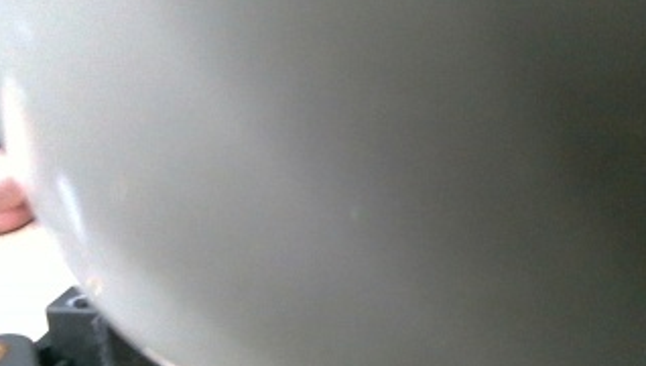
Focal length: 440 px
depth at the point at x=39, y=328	0.31 m
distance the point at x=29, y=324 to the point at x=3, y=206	0.13 m
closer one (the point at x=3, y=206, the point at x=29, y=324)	The point at x=29, y=324
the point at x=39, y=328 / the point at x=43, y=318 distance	0.01 m
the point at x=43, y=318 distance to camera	0.32 m
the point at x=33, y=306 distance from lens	0.33 m
